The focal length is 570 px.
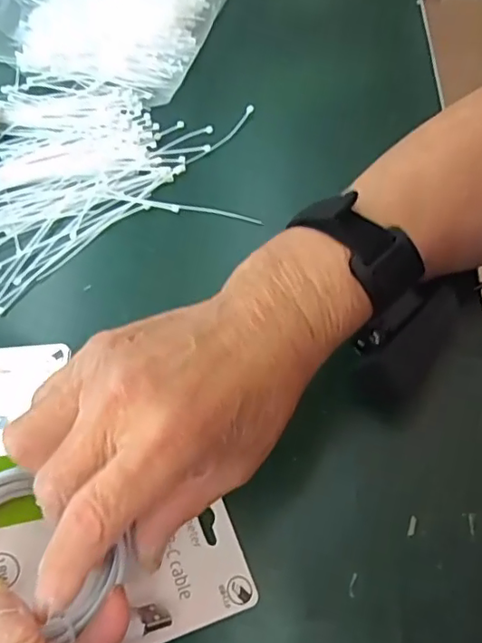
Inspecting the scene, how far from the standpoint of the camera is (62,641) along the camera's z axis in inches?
8.80

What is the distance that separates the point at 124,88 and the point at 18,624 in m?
0.38

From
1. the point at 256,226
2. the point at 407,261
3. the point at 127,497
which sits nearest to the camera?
the point at 127,497

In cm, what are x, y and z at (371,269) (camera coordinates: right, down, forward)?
(6.2, -2.4, 27.4)

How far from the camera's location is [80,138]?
43.1 cm

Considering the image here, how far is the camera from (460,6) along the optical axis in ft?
5.17

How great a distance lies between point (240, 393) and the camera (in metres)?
0.23

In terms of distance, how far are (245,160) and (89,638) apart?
323 millimetres

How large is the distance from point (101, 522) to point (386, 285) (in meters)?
0.17

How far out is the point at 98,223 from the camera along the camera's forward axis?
401mm

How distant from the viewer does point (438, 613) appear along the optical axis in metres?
0.27

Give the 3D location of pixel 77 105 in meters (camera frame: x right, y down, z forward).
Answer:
(-0.126, -0.164, 0.448)

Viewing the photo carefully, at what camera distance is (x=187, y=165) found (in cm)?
41.9

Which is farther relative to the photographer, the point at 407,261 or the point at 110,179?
the point at 110,179

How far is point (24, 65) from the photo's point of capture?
1.536 ft

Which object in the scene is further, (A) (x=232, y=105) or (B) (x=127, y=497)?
(A) (x=232, y=105)

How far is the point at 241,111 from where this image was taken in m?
0.44

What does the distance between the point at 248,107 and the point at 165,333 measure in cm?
25.2

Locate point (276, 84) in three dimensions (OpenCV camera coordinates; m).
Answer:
(0.027, -0.180, 0.450)

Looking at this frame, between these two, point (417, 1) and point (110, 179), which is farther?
point (417, 1)

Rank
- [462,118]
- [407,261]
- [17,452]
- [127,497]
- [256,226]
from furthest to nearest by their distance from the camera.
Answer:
[256,226] → [462,118] → [407,261] → [17,452] → [127,497]

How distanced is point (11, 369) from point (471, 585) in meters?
0.28

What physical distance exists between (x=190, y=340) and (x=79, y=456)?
0.209 ft
